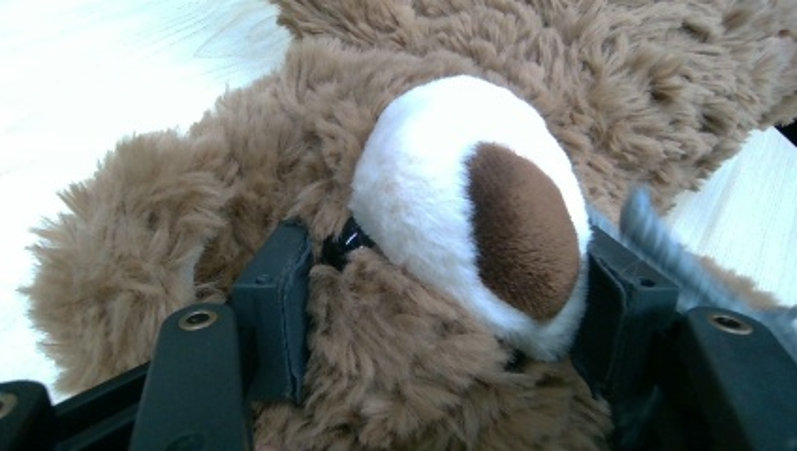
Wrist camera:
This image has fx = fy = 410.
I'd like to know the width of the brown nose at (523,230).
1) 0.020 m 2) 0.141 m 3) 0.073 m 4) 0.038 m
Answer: 1
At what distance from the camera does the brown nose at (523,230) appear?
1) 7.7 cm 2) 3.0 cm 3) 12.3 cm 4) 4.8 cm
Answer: 1
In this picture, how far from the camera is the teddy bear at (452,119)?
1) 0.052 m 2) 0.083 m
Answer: 2
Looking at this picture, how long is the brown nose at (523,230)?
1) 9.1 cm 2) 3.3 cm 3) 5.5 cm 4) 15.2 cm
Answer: 2
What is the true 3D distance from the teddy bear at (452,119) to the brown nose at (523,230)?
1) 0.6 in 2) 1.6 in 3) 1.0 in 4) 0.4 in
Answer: 3
